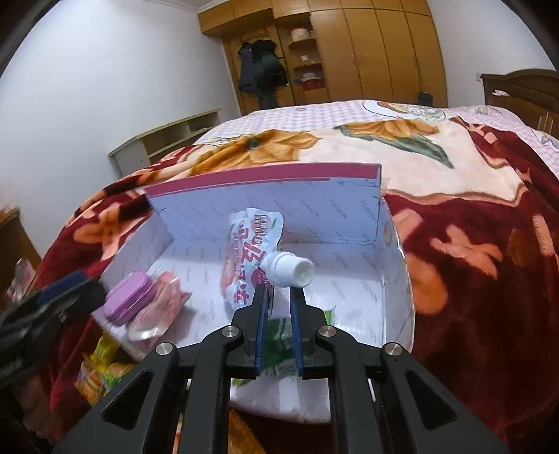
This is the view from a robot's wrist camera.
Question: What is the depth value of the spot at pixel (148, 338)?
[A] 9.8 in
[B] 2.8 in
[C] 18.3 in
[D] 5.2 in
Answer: D

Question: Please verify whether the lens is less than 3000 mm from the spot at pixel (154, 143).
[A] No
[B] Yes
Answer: B

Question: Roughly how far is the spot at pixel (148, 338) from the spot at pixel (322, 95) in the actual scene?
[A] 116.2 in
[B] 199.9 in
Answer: A

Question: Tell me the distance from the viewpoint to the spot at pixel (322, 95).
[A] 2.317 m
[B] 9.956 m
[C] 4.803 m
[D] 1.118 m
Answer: A

